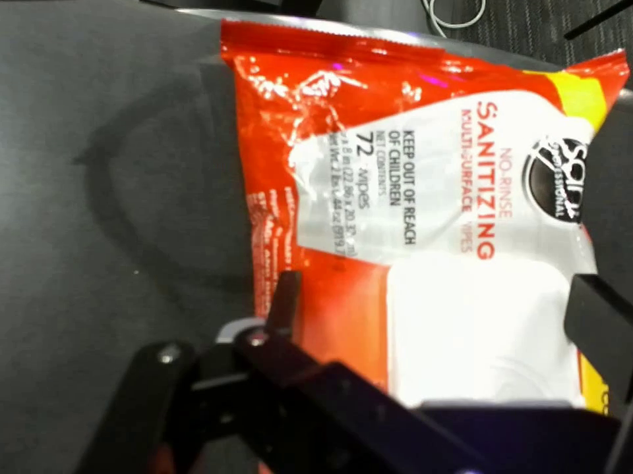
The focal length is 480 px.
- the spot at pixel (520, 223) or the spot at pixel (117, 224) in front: spot at pixel (520, 223)
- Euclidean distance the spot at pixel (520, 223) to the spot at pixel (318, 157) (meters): 0.073
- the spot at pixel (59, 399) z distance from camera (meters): 0.182
